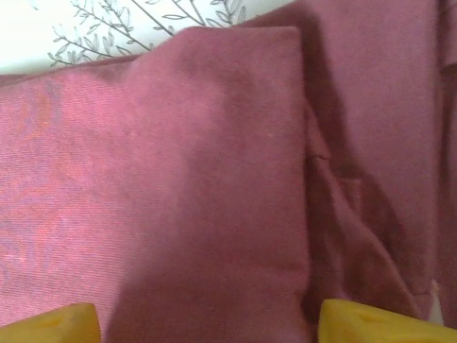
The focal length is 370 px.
Gripper-view vertical move to the maroon cloth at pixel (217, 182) = up
sensor-to-maroon cloth distance = 91 mm
the maroon cloth left-right offset from the fingertips = right by 2 mm
